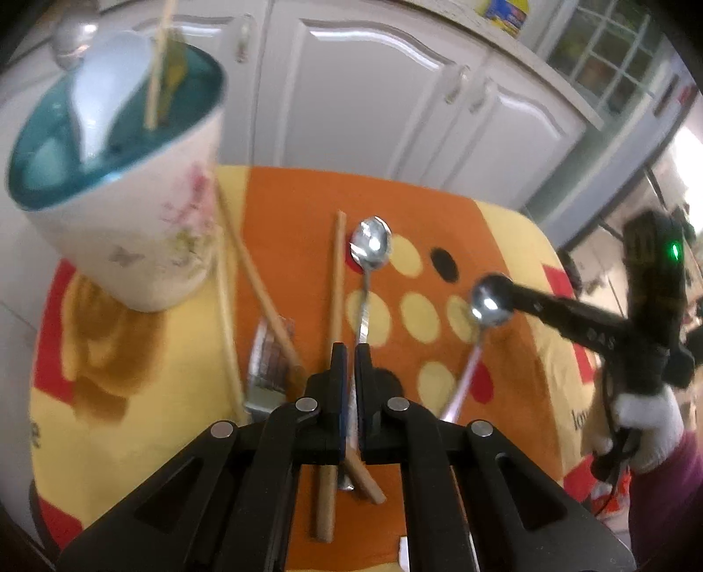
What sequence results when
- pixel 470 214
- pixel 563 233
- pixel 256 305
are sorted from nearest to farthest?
pixel 256 305 < pixel 470 214 < pixel 563 233

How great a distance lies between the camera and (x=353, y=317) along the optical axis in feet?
0.593

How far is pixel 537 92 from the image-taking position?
410 mm

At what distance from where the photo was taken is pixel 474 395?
17.3cm

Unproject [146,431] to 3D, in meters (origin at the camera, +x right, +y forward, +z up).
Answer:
(-0.115, 0.107, -0.082)

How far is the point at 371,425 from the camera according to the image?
0.240 ft

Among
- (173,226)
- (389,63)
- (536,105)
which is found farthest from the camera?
(536,105)

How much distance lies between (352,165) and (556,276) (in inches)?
20.90

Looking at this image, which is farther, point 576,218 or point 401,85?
point 576,218

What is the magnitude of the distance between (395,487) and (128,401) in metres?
0.169

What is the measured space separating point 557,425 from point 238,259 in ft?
1.040

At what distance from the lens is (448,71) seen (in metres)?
0.407

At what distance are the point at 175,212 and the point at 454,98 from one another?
626 millimetres

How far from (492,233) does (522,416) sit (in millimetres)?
202

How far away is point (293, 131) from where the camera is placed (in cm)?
53.1

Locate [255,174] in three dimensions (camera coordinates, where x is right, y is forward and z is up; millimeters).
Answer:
(-86, 226, 106)

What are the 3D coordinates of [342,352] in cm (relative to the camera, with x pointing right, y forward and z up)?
(-0.2, 11.4, -2.7)

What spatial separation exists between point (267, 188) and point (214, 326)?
0.132 meters

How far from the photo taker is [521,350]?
0.206 metres

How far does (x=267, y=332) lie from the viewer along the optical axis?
159 mm

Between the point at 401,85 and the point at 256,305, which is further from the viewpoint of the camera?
the point at 401,85

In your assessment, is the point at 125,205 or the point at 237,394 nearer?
the point at 125,205

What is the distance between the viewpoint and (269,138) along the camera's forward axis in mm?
537
